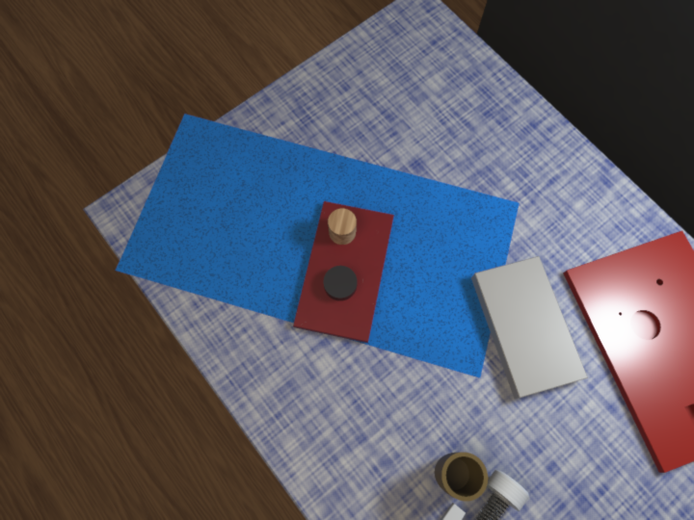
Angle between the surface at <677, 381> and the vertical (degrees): 90
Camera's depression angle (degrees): 72
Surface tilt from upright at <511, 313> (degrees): 90
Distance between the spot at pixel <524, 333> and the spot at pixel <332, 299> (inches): 8
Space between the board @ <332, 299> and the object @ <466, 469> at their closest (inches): 5
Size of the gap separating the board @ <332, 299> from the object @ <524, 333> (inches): 4
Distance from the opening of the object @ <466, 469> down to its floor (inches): 2
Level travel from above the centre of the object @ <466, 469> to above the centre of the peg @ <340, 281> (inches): 9
